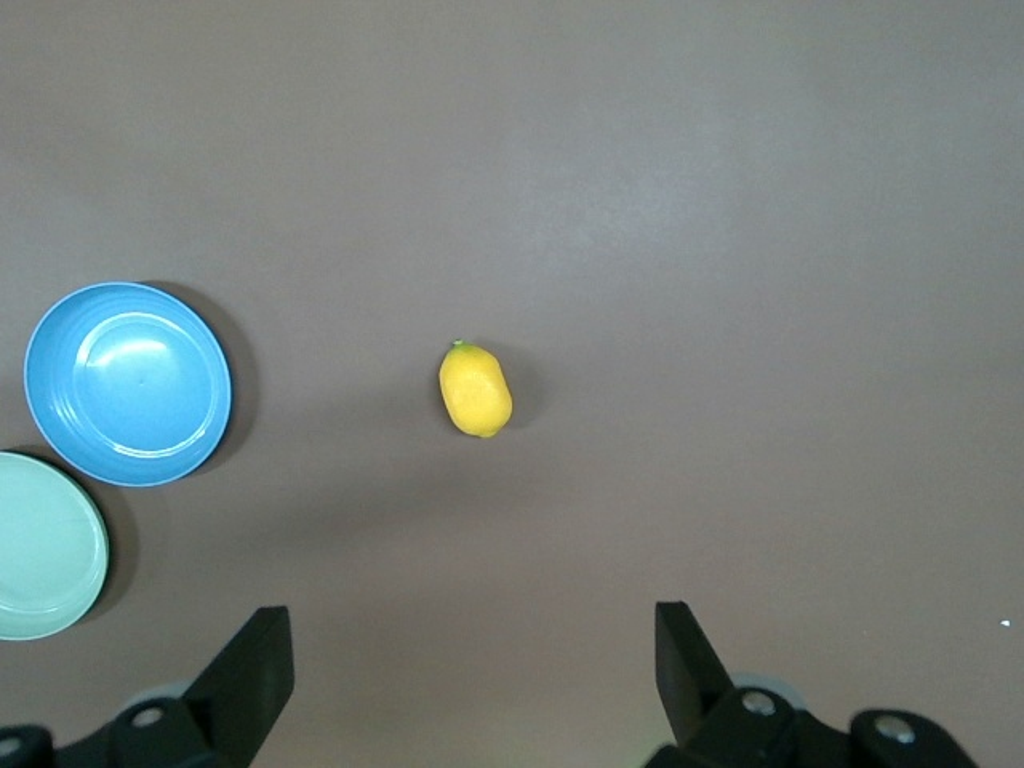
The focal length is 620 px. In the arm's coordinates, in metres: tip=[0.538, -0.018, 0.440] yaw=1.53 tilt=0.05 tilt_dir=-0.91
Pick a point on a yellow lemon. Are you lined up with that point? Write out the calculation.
Yellow lemon: at (477, 391)
Going straight down, the gripper lands at: (518, 380)
Offset right in the picture ≈ -0.034 m
Offset up in the picture ≈ -0.001 m
Picture right, in the arm's axes = (cos(yaw), sin(yaw)) = (cos(1.53), sin(1.53)) = (0.041, 0.999)
Picture up, in the arm's axes = (-sin(yaw), cos(yaw)) = (-0.999, 0.041)
Move = offset right × picture right + offset up × picture up = -0.034 × (0.041, 0.999) + (-0.001) × (-0.999, 0.041) = (0.000, -0.034) m
Target = tip + move = (0.538, -0.018) + (0.000, -0.034) = (0.538, -0.052) m
Distance to move = √(0.000² + (-0.034)²) = 0.034 m
Lined up (within 0.02 m)? 0.034 ≥ 0.02, so no
